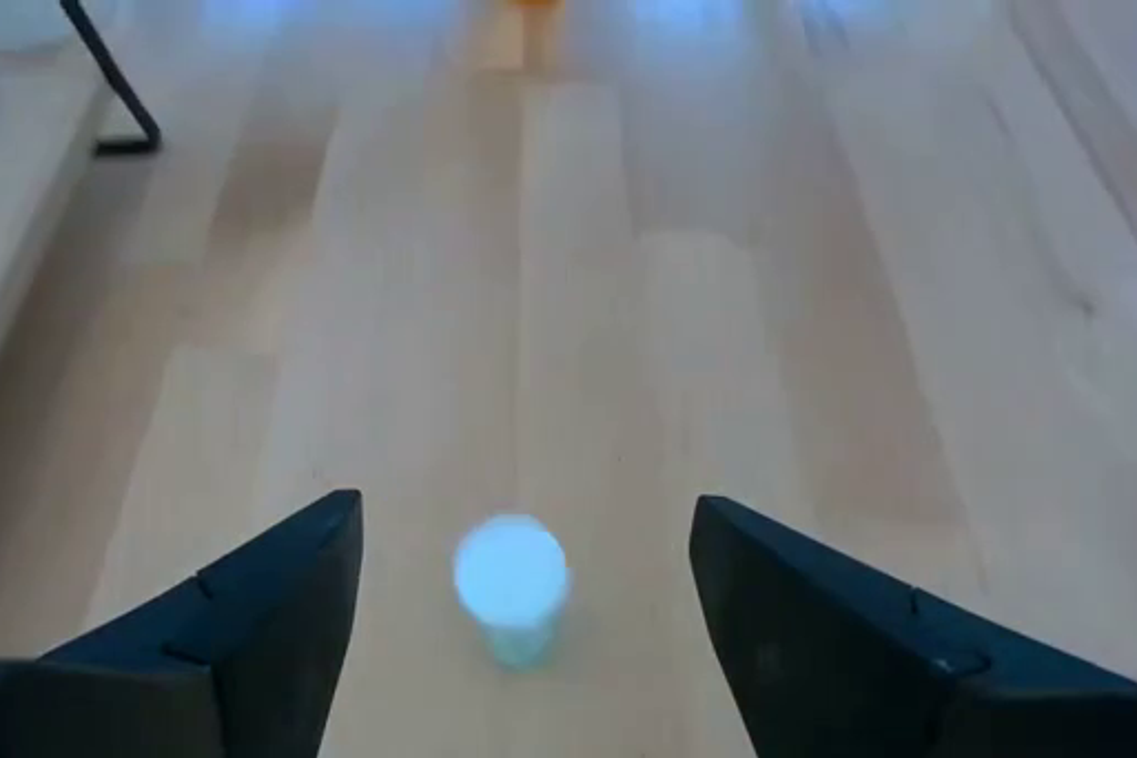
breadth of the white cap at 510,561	26 millimeters
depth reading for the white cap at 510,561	166 millimeters
